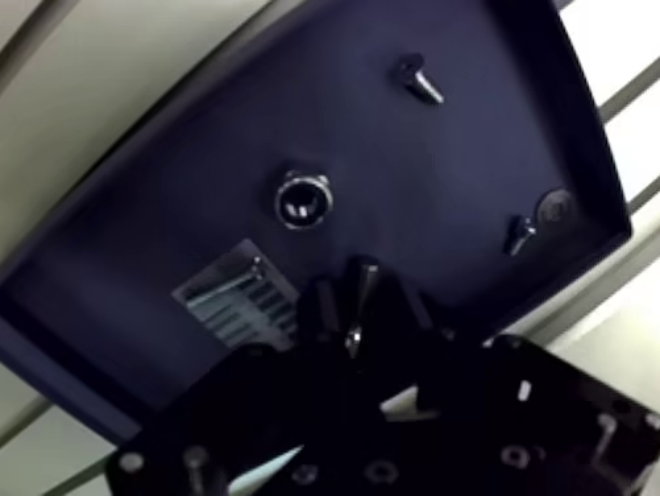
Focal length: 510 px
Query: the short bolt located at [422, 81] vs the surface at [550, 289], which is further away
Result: surface at [550, 289]
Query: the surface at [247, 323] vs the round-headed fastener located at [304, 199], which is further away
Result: surface at [247, 323]
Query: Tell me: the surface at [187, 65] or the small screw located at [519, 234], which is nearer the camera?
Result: surface at [187, 65]
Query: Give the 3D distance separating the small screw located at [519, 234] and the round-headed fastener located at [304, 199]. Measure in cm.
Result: 8.2
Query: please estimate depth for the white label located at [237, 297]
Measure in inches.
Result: 7.0
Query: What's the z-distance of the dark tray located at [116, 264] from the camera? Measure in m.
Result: 0.164
